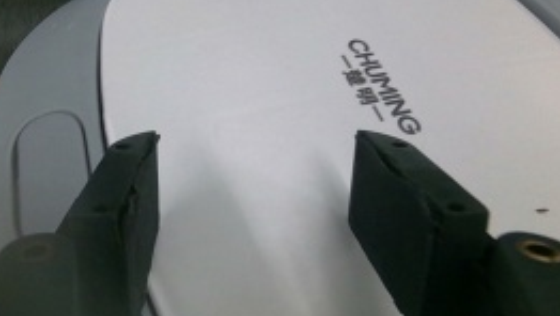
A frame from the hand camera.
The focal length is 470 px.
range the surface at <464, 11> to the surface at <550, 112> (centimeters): 5.4
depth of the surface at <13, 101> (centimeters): 13.1
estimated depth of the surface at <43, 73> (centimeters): 13.6
